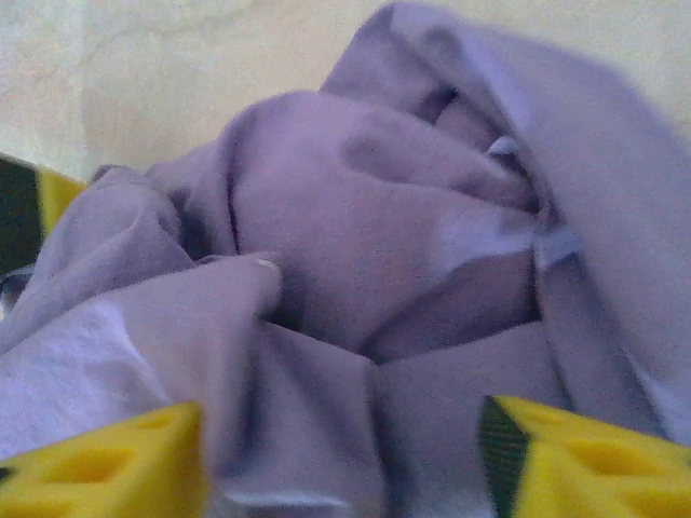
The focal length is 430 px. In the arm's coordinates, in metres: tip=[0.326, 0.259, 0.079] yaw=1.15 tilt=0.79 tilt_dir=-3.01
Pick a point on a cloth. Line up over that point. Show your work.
Cloth: at (437, 231)
Where the gripper would land: (347, 420)
Offset right in the picture ≈ 0.016 m
Offset up in the picture ≈ 0.045 m
Picture right, in the arm's axes = (cos(yaw), sin(yaw)) = (cos(1.15), sin(1.15)) = (0.408, 0.913)
Picture up, in the arm's axes = (-sin(yaw), cos(yaw)) = (-0.913, 0.408)
Move = offset right × picture right + offset up × picture up = 0.016 × (0.408, 0.913) + 0.045 × (-0.913, 0.408) = (-0.035, 0.033) m
Target = tip + move = (0.326, 0.259) + (-0.035, 0.033) = (0.291, 0.292) m
Distance to move = √((-0.035)² + 0.033²) = 0.048 m
Lined up before moving (within 0.02 m)? 0.048 ≥ 0.02, so no
